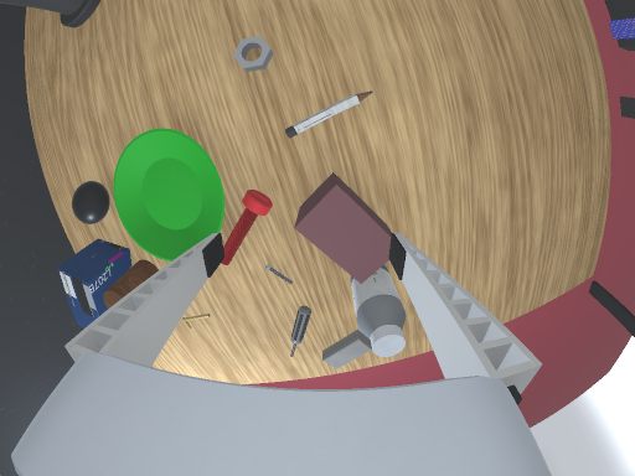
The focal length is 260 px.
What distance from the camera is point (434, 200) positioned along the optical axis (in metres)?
0.27

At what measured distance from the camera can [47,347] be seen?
0.28 metres

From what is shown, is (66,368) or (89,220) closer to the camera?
(89,220)

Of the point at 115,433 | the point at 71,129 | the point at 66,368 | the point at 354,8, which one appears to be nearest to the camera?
the point at 115,433

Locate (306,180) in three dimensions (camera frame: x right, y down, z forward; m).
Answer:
(-0.011, -0.060, 0.262)

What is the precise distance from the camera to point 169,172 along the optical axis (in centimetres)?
25.3

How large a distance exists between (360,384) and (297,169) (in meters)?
1.50

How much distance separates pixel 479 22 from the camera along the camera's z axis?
177mm

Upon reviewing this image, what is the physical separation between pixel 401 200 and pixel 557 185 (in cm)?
25.7

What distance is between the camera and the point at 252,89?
0.22 meters

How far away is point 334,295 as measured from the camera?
32.0 centimetres

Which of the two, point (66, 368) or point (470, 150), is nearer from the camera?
point (470, 150)

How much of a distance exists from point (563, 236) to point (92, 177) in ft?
2.36

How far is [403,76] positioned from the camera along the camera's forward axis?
0.703 feet

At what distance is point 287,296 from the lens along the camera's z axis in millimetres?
322

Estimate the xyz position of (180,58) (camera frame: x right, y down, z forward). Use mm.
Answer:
(-149, -195, 204)

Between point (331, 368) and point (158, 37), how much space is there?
1.722 ft
